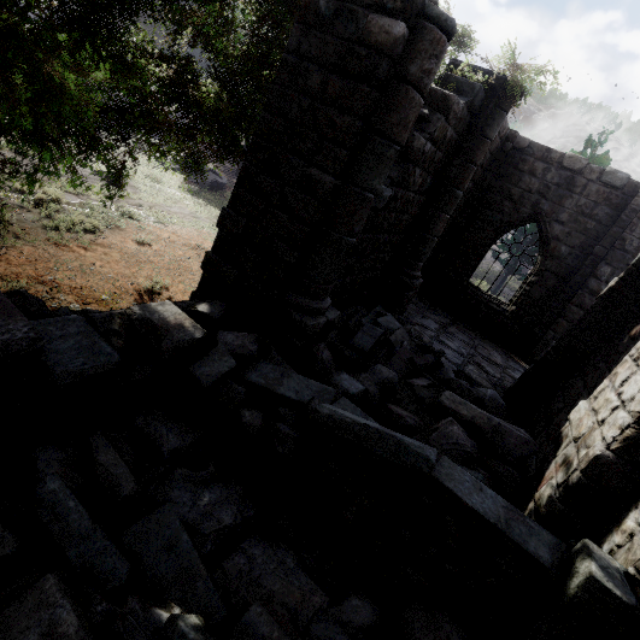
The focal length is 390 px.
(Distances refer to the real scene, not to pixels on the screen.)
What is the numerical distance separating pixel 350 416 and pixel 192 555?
161 cm

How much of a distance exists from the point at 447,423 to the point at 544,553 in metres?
1.90

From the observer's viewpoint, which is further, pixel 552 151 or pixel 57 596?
pixel 552 151

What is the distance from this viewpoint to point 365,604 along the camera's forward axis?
3.48m

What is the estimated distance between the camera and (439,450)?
4.78 meters

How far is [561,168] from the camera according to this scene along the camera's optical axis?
464 inches

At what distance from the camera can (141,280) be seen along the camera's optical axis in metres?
8.27

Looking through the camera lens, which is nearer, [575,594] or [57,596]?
[57,596]

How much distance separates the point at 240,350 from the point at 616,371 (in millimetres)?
4251

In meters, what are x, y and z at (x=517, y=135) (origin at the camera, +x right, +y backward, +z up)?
(6.22, -12.02, 5.83)

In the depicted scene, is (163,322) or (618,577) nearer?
(618,577)

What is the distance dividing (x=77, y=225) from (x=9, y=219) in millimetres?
1303

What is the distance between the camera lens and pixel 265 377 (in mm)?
4483

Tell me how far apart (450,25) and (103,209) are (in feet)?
32.5

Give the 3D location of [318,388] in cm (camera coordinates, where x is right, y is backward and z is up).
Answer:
(-2, -448, -78)

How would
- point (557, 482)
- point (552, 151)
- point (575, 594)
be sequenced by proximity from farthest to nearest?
point (552, 151), point (557, 482), point (575, 594)

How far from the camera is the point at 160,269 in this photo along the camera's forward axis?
9.19 m

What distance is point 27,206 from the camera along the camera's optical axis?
8792 mm

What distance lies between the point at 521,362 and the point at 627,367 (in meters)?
8.64

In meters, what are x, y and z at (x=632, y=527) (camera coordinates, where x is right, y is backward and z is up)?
(2.50, -3.26, -1.65)

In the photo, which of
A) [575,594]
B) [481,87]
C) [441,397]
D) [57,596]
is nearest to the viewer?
[57,596]

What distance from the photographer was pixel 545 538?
126 inches

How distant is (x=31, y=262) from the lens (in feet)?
23.1
